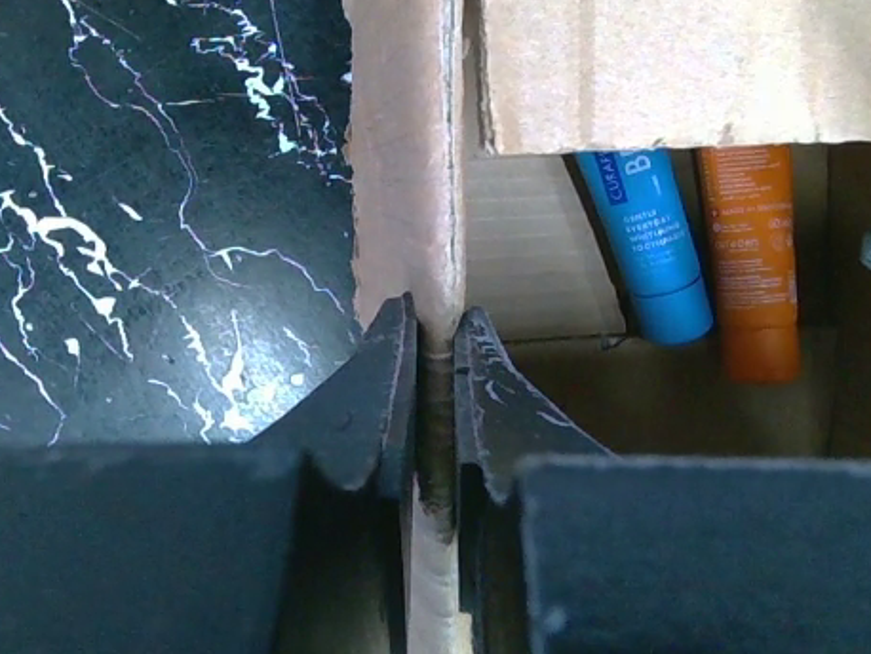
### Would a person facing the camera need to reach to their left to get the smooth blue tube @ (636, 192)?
Yes.

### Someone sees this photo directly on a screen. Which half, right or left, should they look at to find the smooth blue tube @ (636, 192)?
Right.

